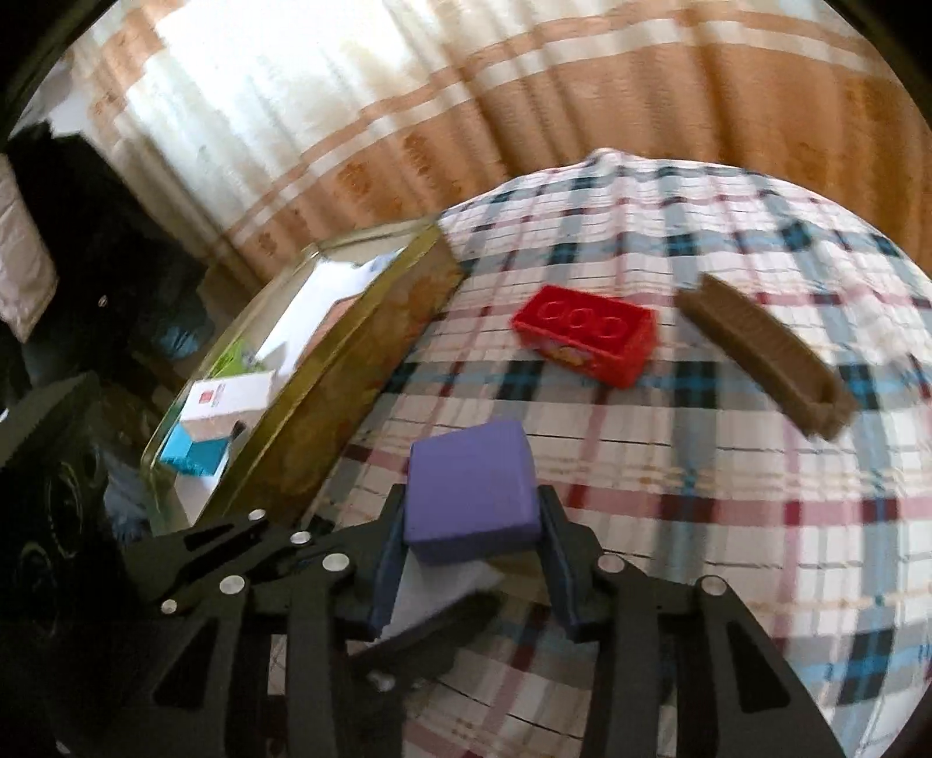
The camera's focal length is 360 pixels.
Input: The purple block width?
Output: approximately 0.039 meters
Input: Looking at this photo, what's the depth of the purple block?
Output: approximately 0.097 meters
